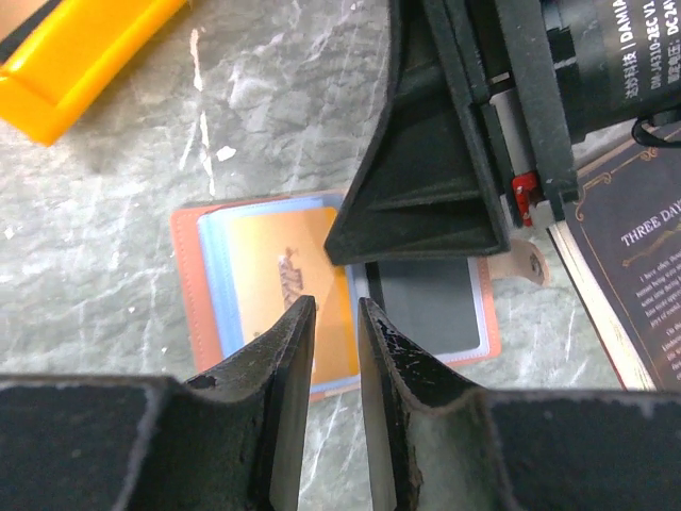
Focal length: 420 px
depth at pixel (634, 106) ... 123 mm.
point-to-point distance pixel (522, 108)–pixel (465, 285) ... 120 mm.
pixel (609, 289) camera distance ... 231 mm.
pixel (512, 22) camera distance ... 109 mm.
